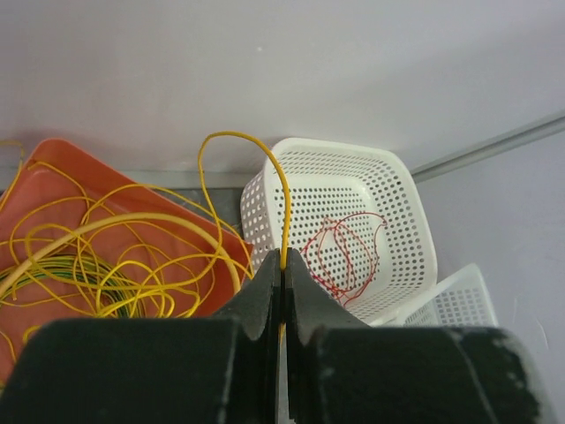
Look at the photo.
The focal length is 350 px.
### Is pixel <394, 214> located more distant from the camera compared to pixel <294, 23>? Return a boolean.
true

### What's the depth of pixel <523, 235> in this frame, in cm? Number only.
64.7

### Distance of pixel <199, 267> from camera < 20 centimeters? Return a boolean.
false

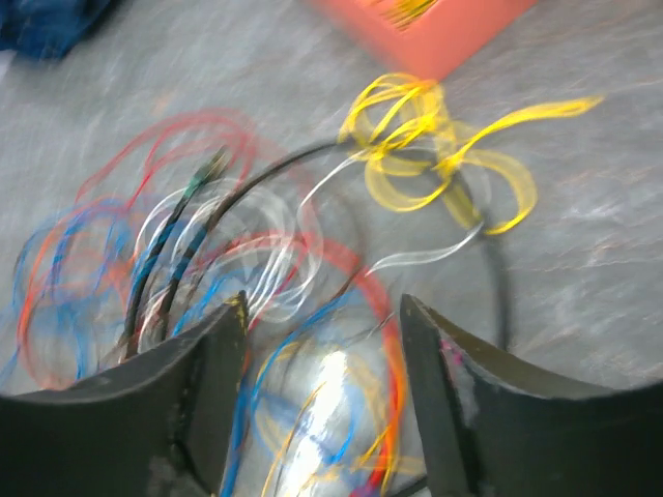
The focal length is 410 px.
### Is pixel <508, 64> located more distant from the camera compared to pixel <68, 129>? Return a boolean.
false

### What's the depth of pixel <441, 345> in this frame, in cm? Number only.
9.9

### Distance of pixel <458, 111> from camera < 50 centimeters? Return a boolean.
true

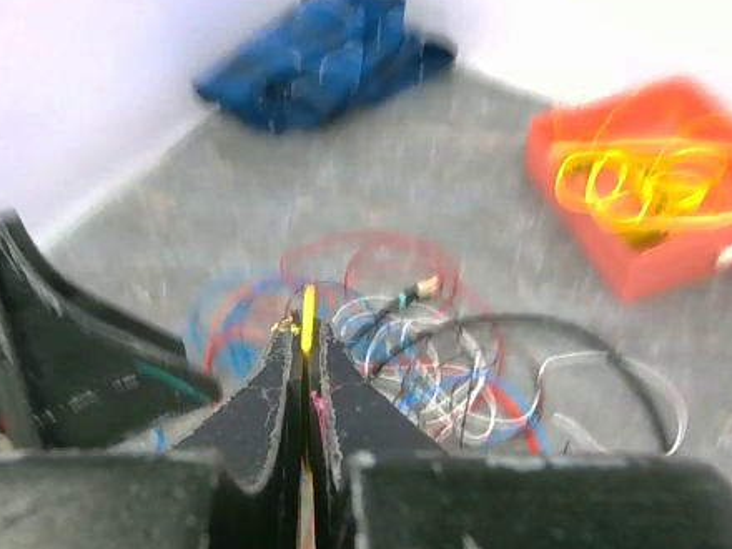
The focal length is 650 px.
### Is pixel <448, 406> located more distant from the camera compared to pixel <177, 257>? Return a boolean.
false

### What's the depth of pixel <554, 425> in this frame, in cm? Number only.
52.6

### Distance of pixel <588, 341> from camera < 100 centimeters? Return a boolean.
true

